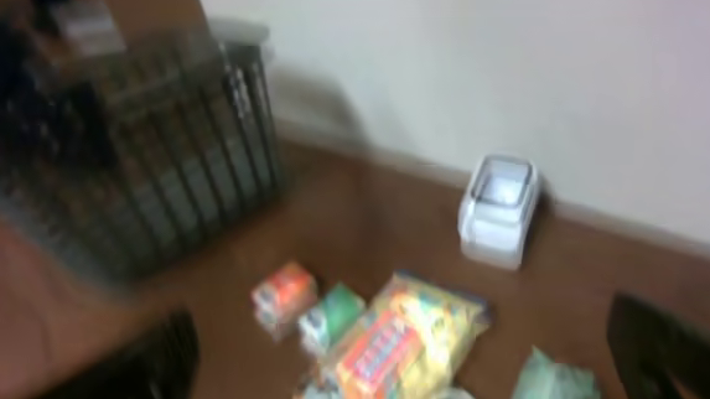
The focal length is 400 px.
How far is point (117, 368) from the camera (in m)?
0.068
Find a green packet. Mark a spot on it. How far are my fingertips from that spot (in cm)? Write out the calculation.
Where the fingertips would meet: pixel (392, 335), depth: about 9.5 cm
Green packet: pixel (558, 387), depth: about 37.8 cm
Forward = object depth - fingertip depth = 37.8 - 9.5 = 28.3 cm
Right of the fingertips: about 15.7 cm
Down from the fingertips: about 15.4 cm
Distance = sqrt(forward^2 + right^2 + down^2) = sqrt(28.3^2 + 15.7^2 + 15.4^2) = 35.8 cm
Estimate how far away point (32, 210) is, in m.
0.456
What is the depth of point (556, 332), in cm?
47.1
